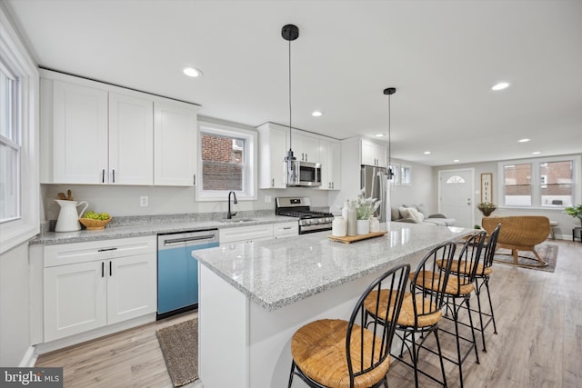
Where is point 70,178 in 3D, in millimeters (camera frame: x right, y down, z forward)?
(-2016, -141, 2215)

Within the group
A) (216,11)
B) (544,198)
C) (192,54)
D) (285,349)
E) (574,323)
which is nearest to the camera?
(285,349)

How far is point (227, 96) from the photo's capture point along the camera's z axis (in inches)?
107

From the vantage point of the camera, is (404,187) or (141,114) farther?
(404,187)

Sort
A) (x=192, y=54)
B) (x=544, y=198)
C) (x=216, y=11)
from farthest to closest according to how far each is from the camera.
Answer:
(x=544, y=198), (x=192, y=54), (x=216, y=11)

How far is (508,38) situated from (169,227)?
3277mm

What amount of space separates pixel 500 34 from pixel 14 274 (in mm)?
3635

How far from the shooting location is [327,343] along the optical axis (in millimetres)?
1064

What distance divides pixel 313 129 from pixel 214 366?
3.46 m

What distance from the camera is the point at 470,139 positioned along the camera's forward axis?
473 centimetres

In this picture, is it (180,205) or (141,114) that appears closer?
(141,114)

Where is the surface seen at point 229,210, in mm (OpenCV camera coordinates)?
(-843, 225, 3326)

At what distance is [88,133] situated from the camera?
7.53 feet

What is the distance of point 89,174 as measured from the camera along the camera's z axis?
7.55 feet

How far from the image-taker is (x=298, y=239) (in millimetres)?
2016

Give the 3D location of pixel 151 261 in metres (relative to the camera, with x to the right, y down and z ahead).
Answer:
(-1.35, 0.65, 2.34)

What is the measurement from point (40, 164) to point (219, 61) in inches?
69.9

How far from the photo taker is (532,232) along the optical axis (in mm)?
4066

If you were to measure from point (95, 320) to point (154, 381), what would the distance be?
0.89 metres

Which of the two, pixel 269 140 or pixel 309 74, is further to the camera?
pixel 269 140

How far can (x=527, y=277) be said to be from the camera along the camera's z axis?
364 centimetres

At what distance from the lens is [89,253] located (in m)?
2.06

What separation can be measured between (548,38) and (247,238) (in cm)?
314
